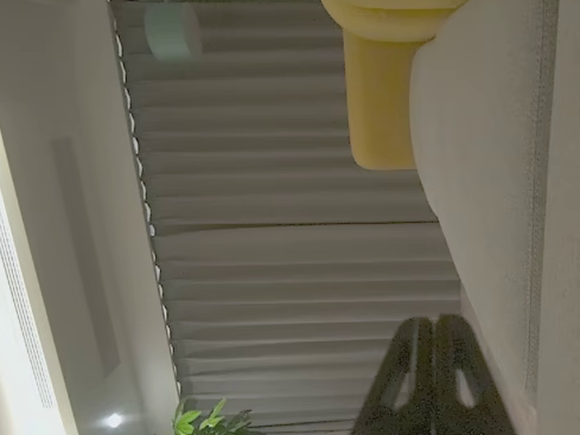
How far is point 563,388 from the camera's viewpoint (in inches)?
12.99

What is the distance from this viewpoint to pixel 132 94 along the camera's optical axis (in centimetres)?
412.8

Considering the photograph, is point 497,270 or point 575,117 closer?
point 575,117

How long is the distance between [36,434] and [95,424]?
34.7 cm

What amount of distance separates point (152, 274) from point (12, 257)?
1000 millimetres

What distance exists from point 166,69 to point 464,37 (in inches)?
131.07

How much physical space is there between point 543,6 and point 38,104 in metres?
3.62

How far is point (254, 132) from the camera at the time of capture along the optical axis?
159.36 inches

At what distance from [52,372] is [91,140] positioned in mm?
1478

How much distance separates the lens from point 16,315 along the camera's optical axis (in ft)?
11.72

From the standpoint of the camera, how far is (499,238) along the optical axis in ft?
2.29

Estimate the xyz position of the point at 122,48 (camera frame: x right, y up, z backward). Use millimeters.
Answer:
(-988, 1027, -4063)

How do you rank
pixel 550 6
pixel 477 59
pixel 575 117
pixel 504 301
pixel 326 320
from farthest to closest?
pixel 326 320, pixel 477 59, pixel 504 301, pixel 550 6, pixel 575 117

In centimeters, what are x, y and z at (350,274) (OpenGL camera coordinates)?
(42.3, -39.9, -413.4)

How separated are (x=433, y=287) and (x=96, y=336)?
2262mm

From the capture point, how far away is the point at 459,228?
983 mm

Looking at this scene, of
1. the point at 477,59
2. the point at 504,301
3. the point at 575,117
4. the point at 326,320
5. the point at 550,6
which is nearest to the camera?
the point at 575,117

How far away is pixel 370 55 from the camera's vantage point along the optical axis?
2.89m

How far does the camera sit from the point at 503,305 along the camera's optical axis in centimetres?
69.9

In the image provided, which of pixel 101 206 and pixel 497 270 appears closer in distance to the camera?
pixel 497 270

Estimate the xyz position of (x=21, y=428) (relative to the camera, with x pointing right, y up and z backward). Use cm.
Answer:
(-153.8, -124.3, -369.7)

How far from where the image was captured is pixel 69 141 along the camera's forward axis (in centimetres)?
406.3
